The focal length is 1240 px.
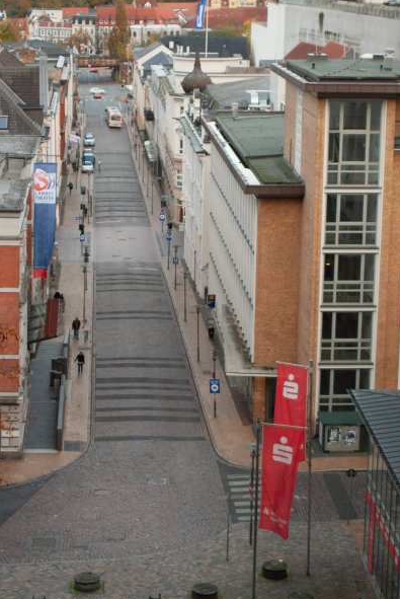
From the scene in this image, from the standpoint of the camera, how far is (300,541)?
37.2m

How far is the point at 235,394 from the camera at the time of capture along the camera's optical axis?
5169 centimetres

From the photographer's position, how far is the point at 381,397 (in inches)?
1284

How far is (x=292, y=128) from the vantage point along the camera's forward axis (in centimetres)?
4737

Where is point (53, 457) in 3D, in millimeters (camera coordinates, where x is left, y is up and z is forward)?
(5161, -5547, 43728)

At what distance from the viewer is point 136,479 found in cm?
4178

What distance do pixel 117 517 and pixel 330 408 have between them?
400 inches

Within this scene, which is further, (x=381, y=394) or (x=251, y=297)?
(x=251, y=297)

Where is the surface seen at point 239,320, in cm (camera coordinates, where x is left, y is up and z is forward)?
(-161, -87, 5090)

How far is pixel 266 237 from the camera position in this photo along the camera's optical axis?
1807 inches

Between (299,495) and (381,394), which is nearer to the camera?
(381,394)

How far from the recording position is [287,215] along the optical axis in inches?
1799

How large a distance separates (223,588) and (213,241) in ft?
100

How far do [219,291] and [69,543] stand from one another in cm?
2404

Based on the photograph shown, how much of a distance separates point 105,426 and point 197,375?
7769 millimetres

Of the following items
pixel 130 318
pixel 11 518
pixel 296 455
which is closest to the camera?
pixel 296 455

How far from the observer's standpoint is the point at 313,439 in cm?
4524

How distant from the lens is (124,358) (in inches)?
2235

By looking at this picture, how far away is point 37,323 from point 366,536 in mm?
19566

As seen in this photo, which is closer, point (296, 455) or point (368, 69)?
point (296, 455)

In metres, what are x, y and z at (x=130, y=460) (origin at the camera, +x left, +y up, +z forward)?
(2.45, -5.62, 43.60)

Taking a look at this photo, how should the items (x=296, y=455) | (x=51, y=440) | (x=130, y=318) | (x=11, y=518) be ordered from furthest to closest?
1. (x=130, y=318)
2. (x=51, y=440)
3. (x=11, y=518)
4. (x=296, y=455)

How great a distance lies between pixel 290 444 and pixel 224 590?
4.67m
